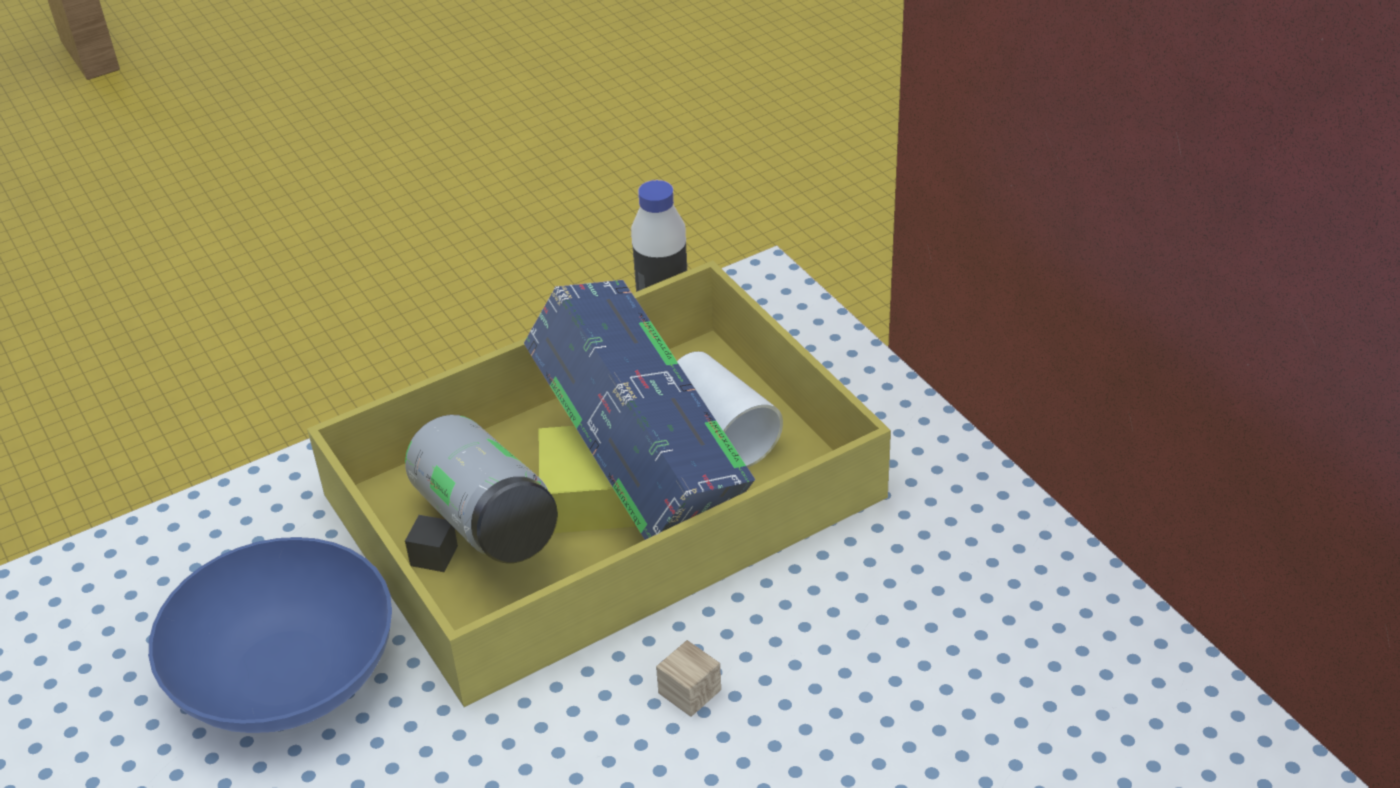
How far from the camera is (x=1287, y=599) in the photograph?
1435 millimetres

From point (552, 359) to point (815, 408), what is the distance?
22.5 centimetres

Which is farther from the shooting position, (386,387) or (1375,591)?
(386,387)

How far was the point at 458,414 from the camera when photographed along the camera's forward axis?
1.46m

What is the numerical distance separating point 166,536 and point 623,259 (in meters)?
1.39

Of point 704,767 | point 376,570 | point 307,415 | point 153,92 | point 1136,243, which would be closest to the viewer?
point 704,767

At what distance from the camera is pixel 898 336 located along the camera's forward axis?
1.84 m

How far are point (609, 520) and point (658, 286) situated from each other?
0.749 ft

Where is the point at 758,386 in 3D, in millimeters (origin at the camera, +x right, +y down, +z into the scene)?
(50, -6, 1514)

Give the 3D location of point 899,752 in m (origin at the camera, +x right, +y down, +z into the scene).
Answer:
(0.140, 0.251, 1.230)

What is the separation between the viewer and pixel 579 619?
1.29 meters

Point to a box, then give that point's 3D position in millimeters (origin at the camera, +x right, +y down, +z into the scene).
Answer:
[634, 406], at (-49, 9, 1321)

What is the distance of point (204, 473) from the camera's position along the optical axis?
7.906 ft

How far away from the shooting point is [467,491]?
4.251ft

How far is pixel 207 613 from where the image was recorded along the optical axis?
1.32 metres

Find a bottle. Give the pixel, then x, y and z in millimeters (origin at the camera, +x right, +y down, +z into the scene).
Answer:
(657,236), at (-37, -136, 1517)

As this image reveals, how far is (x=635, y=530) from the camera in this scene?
1.39 m

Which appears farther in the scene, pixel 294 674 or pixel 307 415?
pixel 307 415

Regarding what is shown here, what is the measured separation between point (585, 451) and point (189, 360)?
1.37m
